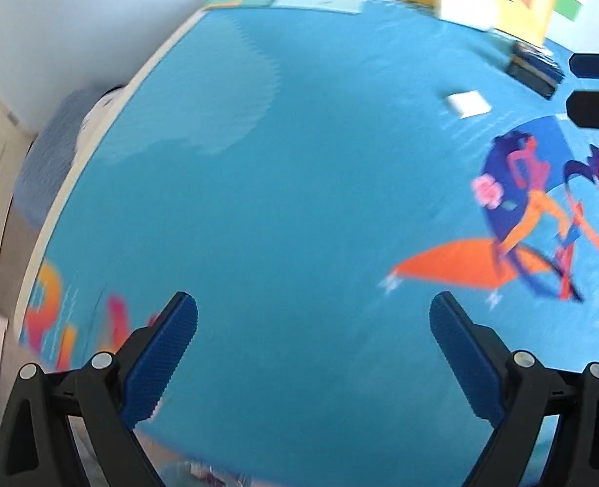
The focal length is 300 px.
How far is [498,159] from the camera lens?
239 millimetres

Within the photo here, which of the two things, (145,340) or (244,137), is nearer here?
(145,340)

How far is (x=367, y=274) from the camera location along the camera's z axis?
0.682ft

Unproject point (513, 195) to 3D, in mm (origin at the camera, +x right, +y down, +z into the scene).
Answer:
(196, -40, 225)

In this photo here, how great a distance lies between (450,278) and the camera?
0.203 m

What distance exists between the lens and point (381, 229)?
0.220m

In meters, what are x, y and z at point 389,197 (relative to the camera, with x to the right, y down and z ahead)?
(0.071, -0.036, 0.228)

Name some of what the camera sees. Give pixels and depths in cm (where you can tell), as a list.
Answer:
- bright blue printed cover [293, 167]: 24.1 cm
- blue bed [53, 147]

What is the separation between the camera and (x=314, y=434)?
0.561ft

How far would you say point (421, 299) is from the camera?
19.9 centimetres

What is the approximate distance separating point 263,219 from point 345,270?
7.1 centimetres

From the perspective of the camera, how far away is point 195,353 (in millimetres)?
193

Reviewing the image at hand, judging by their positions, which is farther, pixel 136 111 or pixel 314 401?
pixel 136 111

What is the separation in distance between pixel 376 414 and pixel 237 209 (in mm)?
180

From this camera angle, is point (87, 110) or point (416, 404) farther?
point (87, 110)

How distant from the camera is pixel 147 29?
57.8 cm

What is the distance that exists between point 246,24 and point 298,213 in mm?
303

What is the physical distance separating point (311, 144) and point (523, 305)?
225 mm
